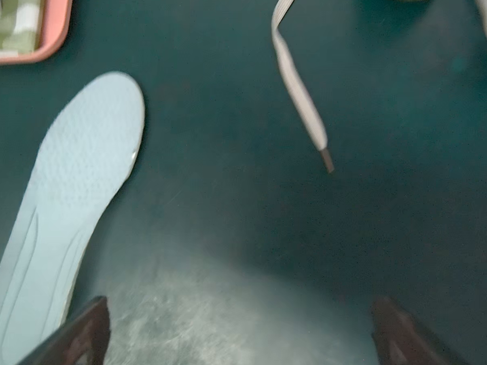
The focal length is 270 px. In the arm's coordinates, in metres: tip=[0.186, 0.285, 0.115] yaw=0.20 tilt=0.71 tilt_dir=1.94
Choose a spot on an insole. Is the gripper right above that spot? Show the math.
Insole: at (89, 146)
Where the gripper would land: (254, 269)
Error right in the image ≈ -0.142 m
Error up in the image ≈ 0.091 m
Image right, in the arm's axes = (cos(yaw), sin(yaw)) = (cos(0.20), sin(0.20)) = (0.980, 0.199)
Image up, in the arm's axes = (-sin(yaw), cos(yaw)) = (-0.199, 0.980)
Move = error right * image right + error up * image up = -0.142 * (0.980, 0.199) + 0.091 * (-0.199, 0.980) = (-0.157, 0.061) m
Goal = tip + move = (0.186, 0.285) + (-0.157, 0.061) = (0.029, 0.346) m
Length of the move = sqrt((-0.157)^2 + 0.061^2) = 0.168 m
Lined up (within 0.02 m)? 0.168 >= 0.02, so no
